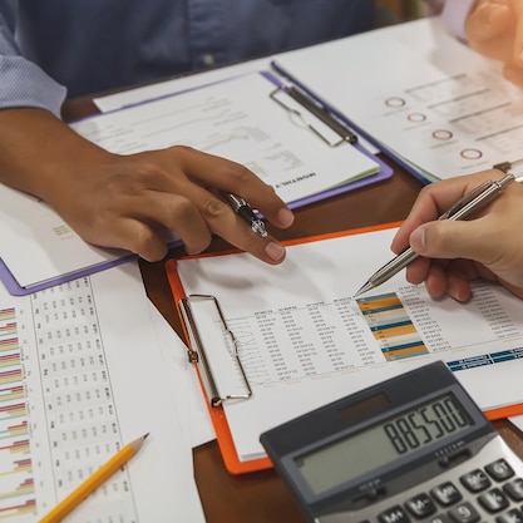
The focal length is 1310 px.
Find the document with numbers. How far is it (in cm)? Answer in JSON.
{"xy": [399, 336], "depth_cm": 75.4}
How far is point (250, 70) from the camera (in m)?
1.01
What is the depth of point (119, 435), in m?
0.69
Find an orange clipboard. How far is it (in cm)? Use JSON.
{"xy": [493, 414], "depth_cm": 70.9}
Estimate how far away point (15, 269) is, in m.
0.79
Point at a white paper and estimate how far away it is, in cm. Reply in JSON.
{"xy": [450, 102], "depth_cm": 96.4}
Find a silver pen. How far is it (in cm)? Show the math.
Pixel: (450, 213)
Edges: (355, 296), (511, 172)
Span in pixels = √((511 - 355)² + (296 - 172)²) = 199 px
True span ≈ 11.8 cm
Depth = focal length × true span / span in pixels = 1310 × 11.8 / 199 = 77.7 cm
